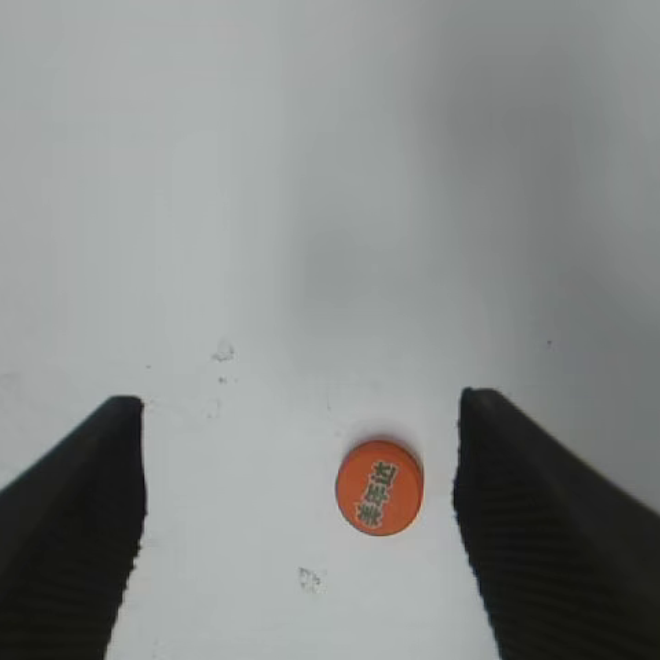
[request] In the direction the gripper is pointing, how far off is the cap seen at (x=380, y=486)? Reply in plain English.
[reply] The cap seen at (x=380, y=486): 7.6 centimetres.
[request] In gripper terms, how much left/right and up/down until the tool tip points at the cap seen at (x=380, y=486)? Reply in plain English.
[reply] Move 2.7 centimetres right and 7.2 centimetres down.
